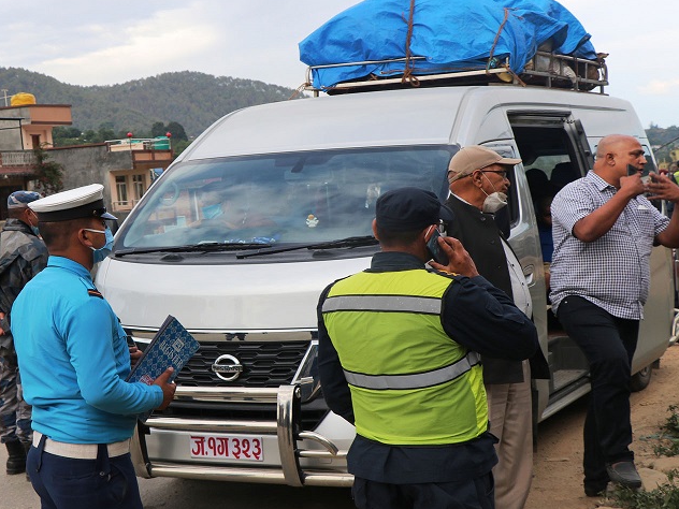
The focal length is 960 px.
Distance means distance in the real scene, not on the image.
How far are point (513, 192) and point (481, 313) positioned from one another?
2864 mm

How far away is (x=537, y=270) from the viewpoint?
5.69 m

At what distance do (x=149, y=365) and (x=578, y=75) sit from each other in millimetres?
5952

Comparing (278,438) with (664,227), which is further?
(664,227)

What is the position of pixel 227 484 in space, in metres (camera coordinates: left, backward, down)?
(0.70, -5.89, 1.43)

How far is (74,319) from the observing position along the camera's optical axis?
310cm

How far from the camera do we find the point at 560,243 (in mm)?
5360

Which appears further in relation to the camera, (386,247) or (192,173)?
(192,173)

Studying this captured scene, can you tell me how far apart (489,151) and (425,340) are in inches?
65.1

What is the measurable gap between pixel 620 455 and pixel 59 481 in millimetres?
3211

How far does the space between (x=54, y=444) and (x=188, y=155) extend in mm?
3228

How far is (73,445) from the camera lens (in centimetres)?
318

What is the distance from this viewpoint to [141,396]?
325 cm

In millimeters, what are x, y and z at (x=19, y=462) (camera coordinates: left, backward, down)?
(2139, -6274, 1392)

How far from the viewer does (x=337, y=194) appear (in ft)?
17.7

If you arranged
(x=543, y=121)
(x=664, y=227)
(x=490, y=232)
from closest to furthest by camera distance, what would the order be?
(x=490, y=232), (x=664, y=227), (x=543, y=121)

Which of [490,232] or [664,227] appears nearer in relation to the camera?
[490,232]

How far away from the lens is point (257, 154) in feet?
19.1

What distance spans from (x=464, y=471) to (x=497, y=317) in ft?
1.61

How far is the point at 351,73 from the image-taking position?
280 inches

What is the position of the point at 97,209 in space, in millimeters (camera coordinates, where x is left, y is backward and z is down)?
(850, -3315, -157)

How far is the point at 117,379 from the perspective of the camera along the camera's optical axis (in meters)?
3.15

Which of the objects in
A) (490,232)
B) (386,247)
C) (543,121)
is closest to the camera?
(386,247)
